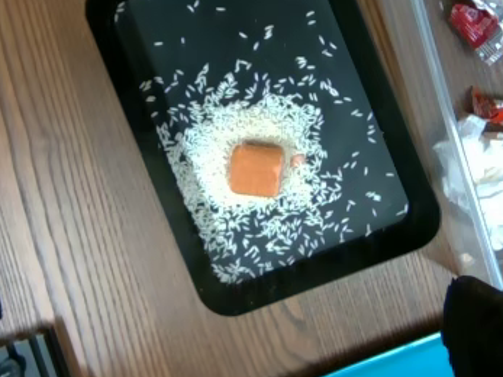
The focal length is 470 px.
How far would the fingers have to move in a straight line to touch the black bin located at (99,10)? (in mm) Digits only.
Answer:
325
